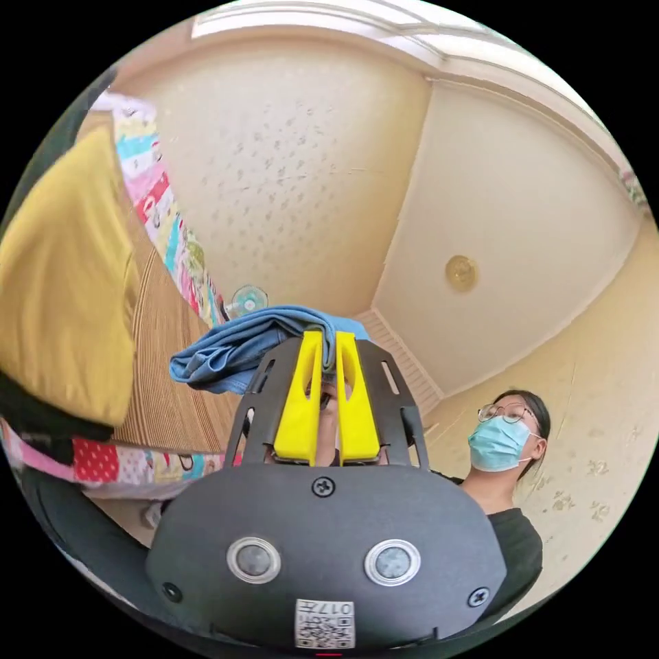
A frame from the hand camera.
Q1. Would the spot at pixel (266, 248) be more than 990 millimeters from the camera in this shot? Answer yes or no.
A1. Yes.

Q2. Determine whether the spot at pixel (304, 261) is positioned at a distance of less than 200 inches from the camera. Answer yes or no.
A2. Yes.

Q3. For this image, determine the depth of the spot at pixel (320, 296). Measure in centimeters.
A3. 341.0 centimeters.

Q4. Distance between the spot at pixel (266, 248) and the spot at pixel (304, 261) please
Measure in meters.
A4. 0.614 meters.

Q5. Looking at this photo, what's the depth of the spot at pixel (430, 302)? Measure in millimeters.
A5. 3035 millimeters.

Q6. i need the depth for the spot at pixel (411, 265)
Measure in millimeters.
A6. 2999 millimeters.

